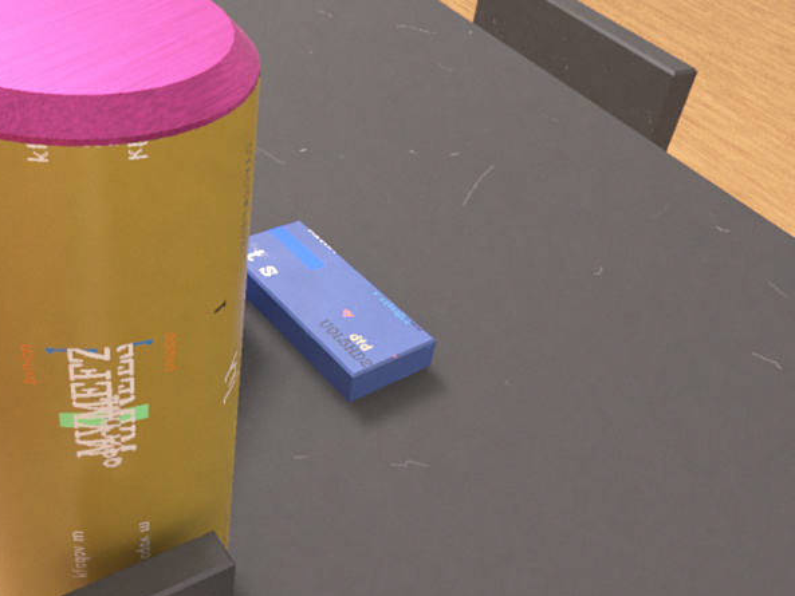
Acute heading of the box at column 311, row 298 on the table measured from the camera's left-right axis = 50°
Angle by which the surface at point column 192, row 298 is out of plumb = 0°
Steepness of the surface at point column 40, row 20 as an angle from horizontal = 0°
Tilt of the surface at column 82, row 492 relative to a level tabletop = 90°
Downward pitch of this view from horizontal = 37°
